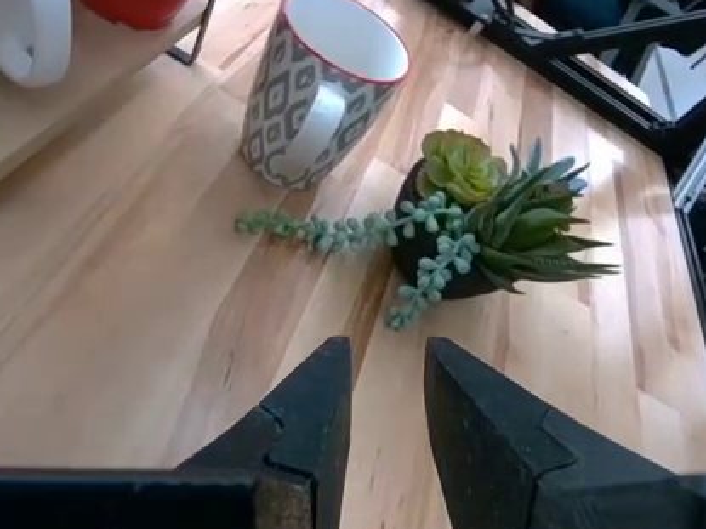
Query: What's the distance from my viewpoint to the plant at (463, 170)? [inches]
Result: About 13.6in
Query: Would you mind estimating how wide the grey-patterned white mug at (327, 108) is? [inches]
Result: About 2.9in
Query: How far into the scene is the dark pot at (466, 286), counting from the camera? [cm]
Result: About 33.8cm
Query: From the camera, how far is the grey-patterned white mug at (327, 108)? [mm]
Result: About 291mm
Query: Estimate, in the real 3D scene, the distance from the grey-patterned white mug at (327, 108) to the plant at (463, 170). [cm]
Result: About 10.2cm
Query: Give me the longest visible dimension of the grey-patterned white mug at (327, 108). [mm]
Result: About 122mm
